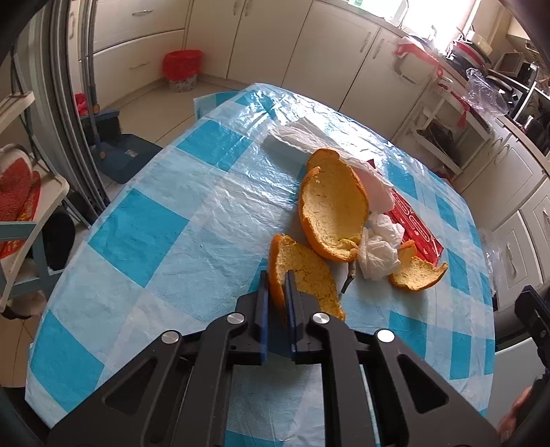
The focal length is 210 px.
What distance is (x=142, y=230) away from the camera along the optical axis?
12.3cm

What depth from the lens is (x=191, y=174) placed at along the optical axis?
0.526 feet

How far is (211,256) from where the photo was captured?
0.13 meters

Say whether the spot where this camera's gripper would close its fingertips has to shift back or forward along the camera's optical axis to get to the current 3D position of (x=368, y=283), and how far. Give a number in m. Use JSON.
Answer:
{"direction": "forward", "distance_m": 0.021}

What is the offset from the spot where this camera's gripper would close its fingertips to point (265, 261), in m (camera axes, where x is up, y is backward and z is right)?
(0.009, -0.009, -0.005)

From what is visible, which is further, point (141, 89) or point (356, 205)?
point (141, 89)

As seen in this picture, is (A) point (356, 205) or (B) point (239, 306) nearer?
(B) point (239, 306)

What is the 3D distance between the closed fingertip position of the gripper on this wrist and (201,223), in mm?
61

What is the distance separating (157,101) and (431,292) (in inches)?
54.16

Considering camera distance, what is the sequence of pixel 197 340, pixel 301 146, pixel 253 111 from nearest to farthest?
pixel 197 340, pixel 301 146, pixel 253 111

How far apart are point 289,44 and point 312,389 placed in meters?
1.32

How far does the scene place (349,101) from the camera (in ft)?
3.32

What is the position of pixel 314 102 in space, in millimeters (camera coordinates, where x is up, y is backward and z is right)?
(200, -305, 67)

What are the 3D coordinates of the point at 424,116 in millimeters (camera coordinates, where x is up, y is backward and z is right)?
(557, -788, 782)

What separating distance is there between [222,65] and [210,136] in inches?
50.21

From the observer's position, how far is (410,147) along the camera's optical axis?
2.893ft

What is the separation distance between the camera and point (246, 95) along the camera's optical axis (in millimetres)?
255

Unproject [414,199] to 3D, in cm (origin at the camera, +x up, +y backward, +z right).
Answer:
(3.2, -24.1, 19.1)

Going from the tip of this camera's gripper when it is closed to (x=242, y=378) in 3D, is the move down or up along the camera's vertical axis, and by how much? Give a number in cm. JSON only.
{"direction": "down", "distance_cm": 5.1}

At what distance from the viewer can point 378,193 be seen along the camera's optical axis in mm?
188

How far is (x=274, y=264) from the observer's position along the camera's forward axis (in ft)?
0.37

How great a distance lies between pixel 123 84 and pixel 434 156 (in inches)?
67.04

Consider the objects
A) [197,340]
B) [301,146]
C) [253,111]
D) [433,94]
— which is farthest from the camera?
[433,94]

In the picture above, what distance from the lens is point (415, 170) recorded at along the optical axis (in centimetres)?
29.0

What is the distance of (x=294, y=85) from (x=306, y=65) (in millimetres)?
153

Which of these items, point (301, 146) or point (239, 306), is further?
point (301, 146)

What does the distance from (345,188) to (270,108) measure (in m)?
0.16
